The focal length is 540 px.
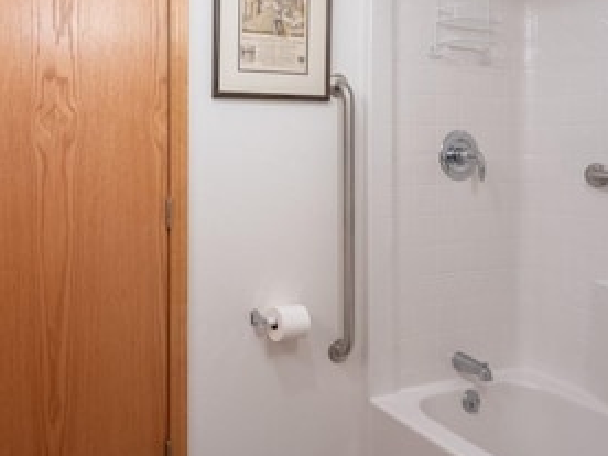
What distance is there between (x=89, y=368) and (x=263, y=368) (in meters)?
0.58

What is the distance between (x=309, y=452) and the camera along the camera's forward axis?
2.02m

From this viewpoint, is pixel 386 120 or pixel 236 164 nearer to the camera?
pixel 236 164

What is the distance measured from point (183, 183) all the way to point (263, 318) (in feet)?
1.67

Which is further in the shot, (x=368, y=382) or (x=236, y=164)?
(x=368, y=382)

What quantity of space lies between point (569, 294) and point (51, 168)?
193 centimetres

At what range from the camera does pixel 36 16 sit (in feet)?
4.18

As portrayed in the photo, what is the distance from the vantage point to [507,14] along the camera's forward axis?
2286 millimetres

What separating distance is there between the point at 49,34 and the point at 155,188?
54 cm

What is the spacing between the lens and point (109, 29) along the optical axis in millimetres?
1389

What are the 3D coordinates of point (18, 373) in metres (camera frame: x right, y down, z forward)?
(-0.79, 0.40, 1.42)

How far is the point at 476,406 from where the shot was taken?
2.28 meters

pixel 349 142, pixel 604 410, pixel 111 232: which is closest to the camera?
pixel 111 232

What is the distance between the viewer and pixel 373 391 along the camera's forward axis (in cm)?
212

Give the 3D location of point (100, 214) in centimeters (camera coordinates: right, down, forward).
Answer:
(-59, -4, 147)

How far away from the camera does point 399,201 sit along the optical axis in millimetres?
2083

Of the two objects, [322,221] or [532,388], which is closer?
[322,221]

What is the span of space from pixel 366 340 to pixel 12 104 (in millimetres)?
1445

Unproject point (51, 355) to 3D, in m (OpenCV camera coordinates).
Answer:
(-0.72, 0.36, 1.46)

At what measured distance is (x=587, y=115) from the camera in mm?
2221

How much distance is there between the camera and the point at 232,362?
1802 mm

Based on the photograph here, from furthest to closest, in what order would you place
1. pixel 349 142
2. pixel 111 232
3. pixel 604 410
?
pixel 604 410 > pixel 349 142 > pixel 111 232

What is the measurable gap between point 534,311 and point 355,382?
32.5 inches
